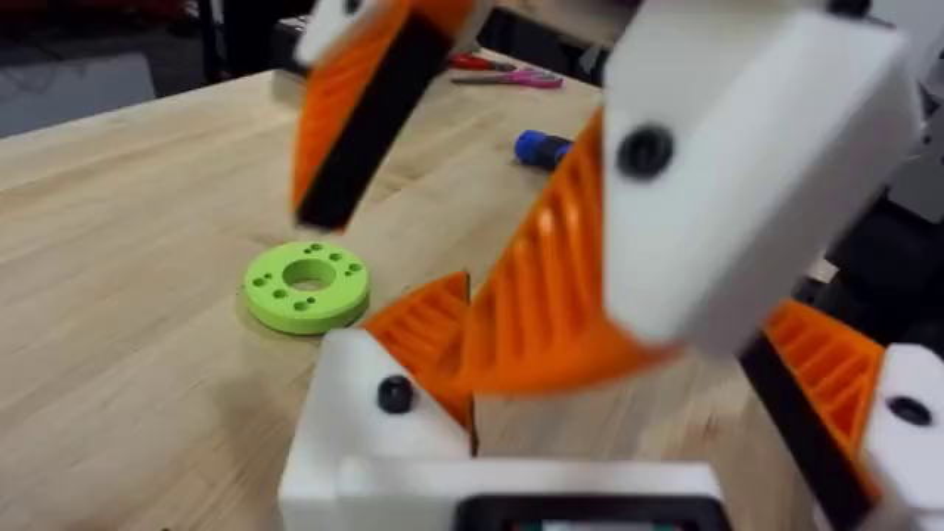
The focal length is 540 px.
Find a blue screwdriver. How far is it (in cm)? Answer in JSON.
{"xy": [542, 146], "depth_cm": 62.7}
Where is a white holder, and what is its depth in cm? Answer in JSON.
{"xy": [370, 429], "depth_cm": 11.3}
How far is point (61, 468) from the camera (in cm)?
27.4
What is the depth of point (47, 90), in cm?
124.4
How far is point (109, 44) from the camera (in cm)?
135.4
